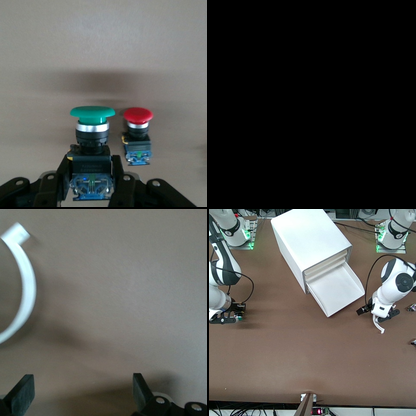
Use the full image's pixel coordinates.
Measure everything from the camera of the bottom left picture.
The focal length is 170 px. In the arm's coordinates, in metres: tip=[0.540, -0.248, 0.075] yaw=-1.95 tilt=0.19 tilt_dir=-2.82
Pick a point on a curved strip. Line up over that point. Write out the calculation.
Curved strip: at (29, 294)
Going straight down, the gripper lands at: (80, 344)
Error right in the picture: about -0.060 m
Error up in the picture: about 0.076 m
Picture right, in the arm's axes = (cos(yaw), sin(yaw)) = (cos(-1.95), sin(-1.95)) = (-0.370, -0.929)
Picture up, in the arm's axes = (-sin(yaw), cos(yaw)) = (0.929, -0.370)
Move = error right * picture right + error up * picture up = -0.060 * (-0.370, -0.929) + 0.076 * (0.929, -0.370) = (0.093, 0.028) m
Goal = tip + move = (0.540, -0.248) + (0.093, 0.028) = (0.633, -0.220) m
Distance to move = sqrt(0.093^2 + 0.028^2) = 0.097 m
Lined up to begin with (within 0.02 m)? 0.097 >= 0.02, so no
